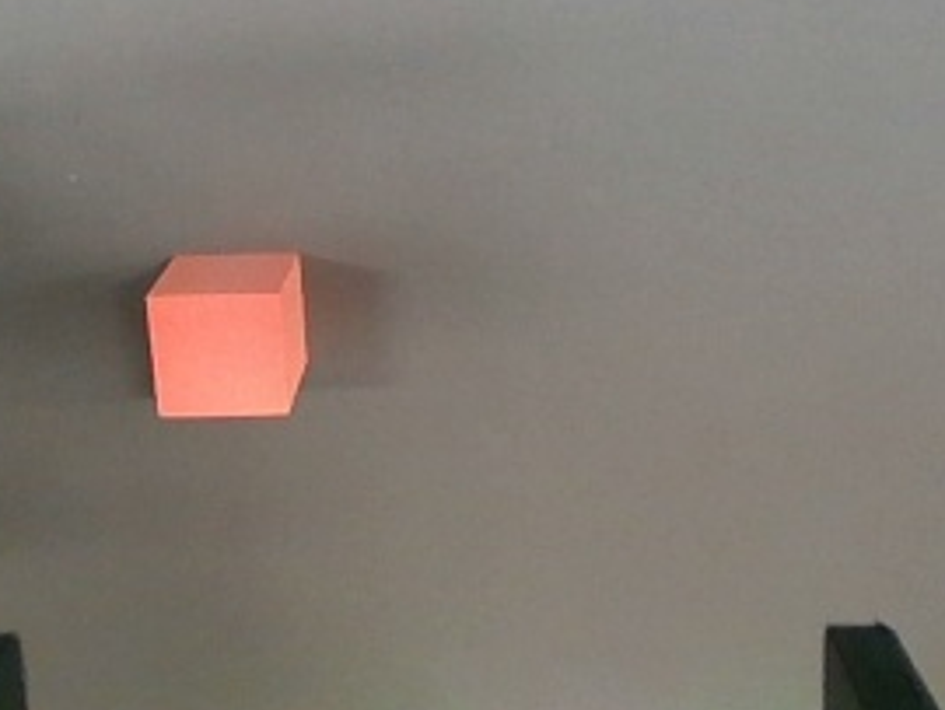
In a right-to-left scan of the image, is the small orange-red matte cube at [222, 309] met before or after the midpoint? after
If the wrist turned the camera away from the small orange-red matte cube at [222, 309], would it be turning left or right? right
